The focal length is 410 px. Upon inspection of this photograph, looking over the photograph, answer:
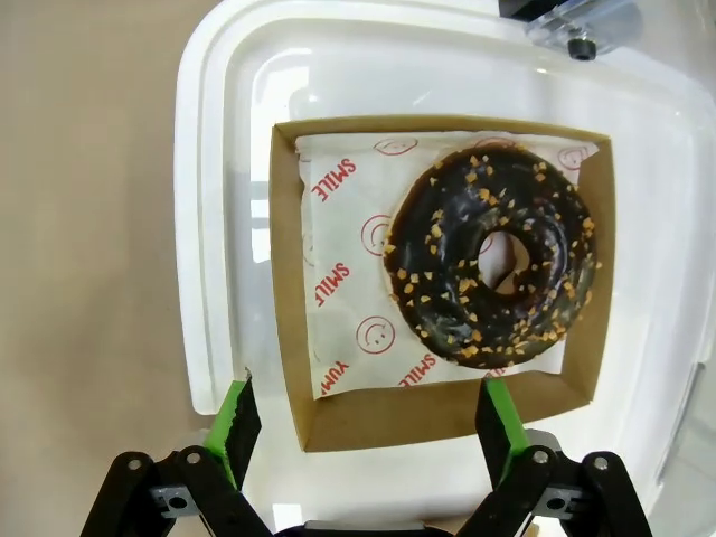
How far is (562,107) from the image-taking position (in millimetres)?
170

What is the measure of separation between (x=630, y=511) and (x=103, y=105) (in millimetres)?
239

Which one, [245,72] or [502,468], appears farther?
[245,72]

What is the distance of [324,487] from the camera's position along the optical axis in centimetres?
19.8

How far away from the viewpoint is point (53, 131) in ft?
0.485

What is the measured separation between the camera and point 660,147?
0.181 metres

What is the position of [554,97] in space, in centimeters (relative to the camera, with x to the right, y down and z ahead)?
(9.5, -8.8, 16.8)

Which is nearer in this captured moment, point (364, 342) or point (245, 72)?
point (245, 72)

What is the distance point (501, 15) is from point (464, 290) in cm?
11.5

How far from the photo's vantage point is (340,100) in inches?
6.01

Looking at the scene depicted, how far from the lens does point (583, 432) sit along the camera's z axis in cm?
21.4

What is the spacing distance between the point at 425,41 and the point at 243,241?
111mm

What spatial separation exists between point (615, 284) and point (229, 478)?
0.209 m

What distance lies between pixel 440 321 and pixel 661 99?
0.185 m

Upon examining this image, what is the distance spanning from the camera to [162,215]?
16.5 centimetres

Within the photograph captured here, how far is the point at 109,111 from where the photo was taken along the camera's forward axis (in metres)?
0.151

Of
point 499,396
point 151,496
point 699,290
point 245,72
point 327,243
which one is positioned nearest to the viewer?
point 151,496

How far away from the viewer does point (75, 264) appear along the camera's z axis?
16.3cm

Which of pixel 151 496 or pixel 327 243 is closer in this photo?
pixel 151 496

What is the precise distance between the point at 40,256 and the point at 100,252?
3.9 centimetres

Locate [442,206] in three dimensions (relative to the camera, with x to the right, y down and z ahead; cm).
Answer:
(3.1, -2.6, 14.4)

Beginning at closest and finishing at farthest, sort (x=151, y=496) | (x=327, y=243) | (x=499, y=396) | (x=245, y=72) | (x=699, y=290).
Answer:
(x=151, y=496) < (x=499, y=396) < (x=245, y=72) < (x=327, y=243) < (x=699, y=290)

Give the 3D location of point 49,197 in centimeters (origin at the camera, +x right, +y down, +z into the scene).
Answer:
(-15.1, -3.9, 15.5)
